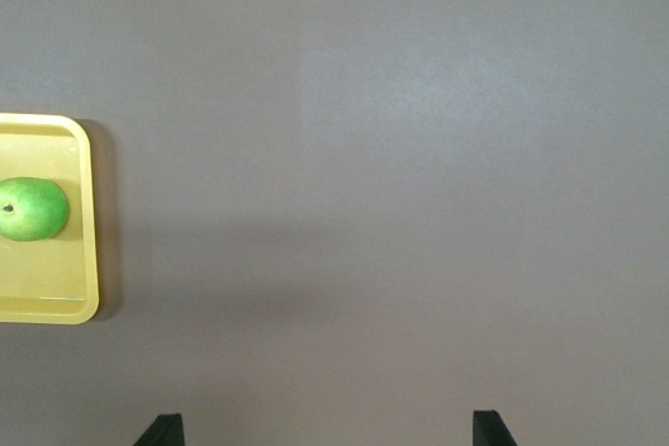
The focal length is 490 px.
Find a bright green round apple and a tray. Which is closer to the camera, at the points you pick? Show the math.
Bright green round apple: pixel (24, 208), depth ≈ 56.6 cm
Tray: pixel (36, 281), depth ≈ 65.2 cm
Depths: 56.6 < 65.2
Closer: bright green round apple
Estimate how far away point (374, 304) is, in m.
0.660
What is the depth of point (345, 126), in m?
0.615
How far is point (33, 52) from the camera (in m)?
0.598
